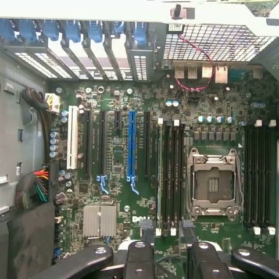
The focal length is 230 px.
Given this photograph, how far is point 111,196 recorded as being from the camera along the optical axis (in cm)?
32.5

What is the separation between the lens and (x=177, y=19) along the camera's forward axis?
17.9cm

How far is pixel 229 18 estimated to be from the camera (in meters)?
0.176

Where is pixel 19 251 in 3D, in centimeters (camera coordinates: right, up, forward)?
(-11.5, -10.8, 22.5)

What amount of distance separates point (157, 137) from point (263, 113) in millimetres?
158

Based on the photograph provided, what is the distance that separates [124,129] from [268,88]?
21.8cm

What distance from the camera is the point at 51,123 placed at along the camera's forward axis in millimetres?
334

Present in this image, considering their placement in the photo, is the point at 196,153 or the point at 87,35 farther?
the point at 196,153

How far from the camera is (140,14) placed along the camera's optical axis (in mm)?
179

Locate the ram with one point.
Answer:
(159, 174)

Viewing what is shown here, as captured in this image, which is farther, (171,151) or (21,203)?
(171,151)

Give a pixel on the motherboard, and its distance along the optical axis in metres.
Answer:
[114,99], 0.331 metres

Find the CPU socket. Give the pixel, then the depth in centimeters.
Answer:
[211, 183], 31.6 centimeters

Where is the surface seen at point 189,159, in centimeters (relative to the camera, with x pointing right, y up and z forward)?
(7.1, -2.9, 32.0)

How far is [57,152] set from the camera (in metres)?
0.331

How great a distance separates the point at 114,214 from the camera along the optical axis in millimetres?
318

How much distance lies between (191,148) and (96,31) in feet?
0.637

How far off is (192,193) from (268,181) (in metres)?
0.111

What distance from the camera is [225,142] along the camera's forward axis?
0.320 meters

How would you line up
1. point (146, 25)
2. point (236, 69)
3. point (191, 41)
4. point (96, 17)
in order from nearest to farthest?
point (96, 17) < point (146, 25) < point (191, 41) < point (236, 69)
